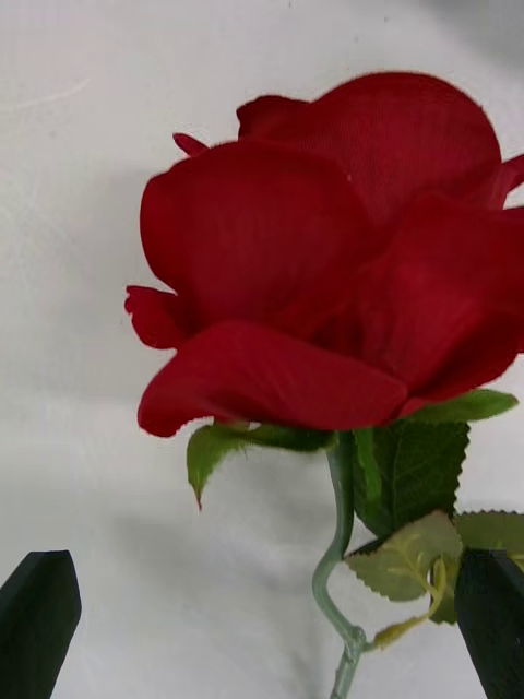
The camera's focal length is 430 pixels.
[request] Find the real distance, not the image one, between the point at x=392, y=2 and the point at x=124, y=601. Measure in cm. Digits only.
[reply] 19.9
[request] please estimate depth for the point at x=104, y=174
Measure in cm. Digits only.
[reply] 11.3
[request] Could you estimate how far the point at x=392, y=2 is from the camera? Measure in cm. Digits only.
[reply] 10.7
[request] Checking: how far is the point at x=83, y=414 from my camera right now? Measure in cm. Digits only.
[reply] 13.1
[request] depth of the point at x=166, y=73
Measure in cm. Digits only.
[reply] 10.7
